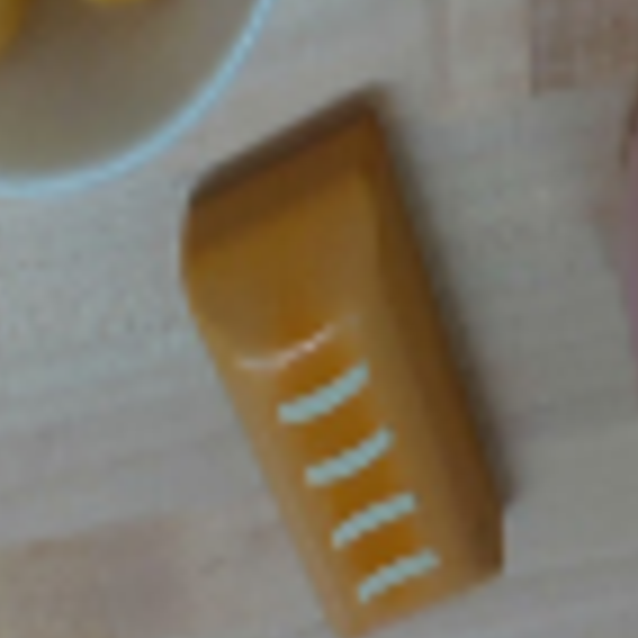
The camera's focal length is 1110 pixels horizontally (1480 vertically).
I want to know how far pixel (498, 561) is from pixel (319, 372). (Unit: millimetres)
approximately 64 millimetres
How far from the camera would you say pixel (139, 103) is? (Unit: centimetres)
approximately 17.7 centimetres
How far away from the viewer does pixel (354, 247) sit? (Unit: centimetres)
approximately 21.8 centimetres
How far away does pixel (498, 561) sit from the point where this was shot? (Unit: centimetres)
approximately 25.8 centimetres
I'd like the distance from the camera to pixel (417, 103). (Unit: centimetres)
approximately 22.6 centimetres
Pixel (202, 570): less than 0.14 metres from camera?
no
